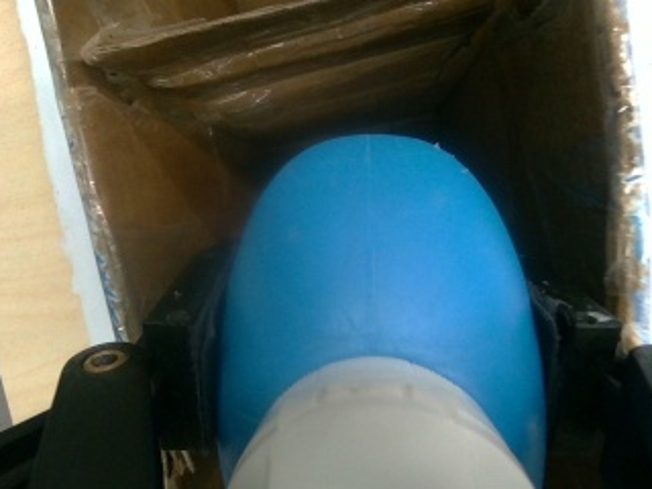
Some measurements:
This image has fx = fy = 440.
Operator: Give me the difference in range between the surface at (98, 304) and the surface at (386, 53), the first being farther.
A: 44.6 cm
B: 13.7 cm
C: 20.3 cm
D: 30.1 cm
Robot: B
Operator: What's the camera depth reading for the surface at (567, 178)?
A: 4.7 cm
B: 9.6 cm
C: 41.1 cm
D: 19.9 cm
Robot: B
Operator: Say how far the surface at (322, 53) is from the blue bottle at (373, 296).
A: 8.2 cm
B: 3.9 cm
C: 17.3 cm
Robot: A
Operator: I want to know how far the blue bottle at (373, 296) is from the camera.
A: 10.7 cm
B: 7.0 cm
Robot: B
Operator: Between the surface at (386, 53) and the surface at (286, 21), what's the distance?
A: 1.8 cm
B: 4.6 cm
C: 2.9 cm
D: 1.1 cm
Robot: B
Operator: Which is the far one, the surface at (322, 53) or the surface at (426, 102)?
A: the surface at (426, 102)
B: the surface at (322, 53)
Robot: A
